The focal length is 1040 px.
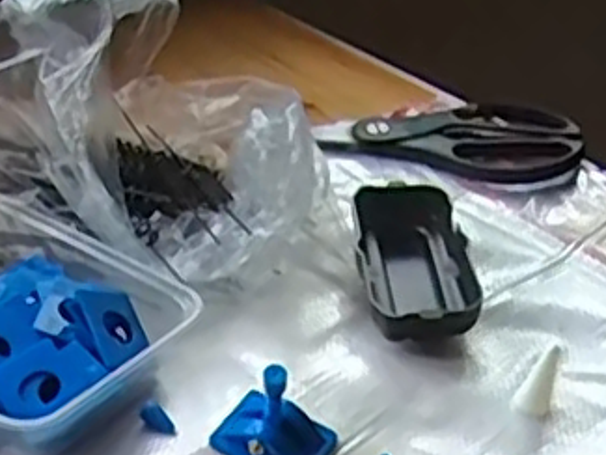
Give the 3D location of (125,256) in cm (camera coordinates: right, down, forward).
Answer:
(-8.5, 1.4, 49.6)

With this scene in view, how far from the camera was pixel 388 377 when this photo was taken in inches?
18.65

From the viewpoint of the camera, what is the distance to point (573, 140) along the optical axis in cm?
63.4

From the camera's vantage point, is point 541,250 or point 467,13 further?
point 467,13

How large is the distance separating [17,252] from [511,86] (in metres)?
1.159

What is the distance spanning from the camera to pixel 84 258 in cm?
50.6

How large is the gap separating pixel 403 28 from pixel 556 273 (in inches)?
40.87

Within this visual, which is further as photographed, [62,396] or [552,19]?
[552,19]

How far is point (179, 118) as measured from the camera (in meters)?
0.630

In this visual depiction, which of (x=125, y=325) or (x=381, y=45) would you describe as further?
(x=381, y=45)

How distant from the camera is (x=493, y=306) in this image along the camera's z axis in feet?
1.746

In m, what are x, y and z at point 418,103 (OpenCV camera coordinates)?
(0.077, -0.083, 0.701)

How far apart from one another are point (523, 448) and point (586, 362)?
0.068 metres

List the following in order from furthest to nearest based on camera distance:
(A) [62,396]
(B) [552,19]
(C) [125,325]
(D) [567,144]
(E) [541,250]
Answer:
1. (B) [552,19]
2. (D) [567,144]
3. (E) [541,250]
4. (C) [125,325]
5. (A) [62,396]

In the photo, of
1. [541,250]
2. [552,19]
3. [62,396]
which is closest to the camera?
[62,396]

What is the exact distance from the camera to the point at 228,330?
20.30 inches

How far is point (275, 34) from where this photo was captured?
2.632 ft

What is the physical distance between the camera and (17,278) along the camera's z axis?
0.506 meters

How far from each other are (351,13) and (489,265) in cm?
105.4

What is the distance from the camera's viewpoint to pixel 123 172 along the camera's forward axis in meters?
0.564

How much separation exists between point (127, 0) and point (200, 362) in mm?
188

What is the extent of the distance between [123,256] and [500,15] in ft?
3.675

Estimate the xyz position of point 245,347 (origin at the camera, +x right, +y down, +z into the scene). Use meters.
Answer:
(-0.028, 0.057, 0.499)
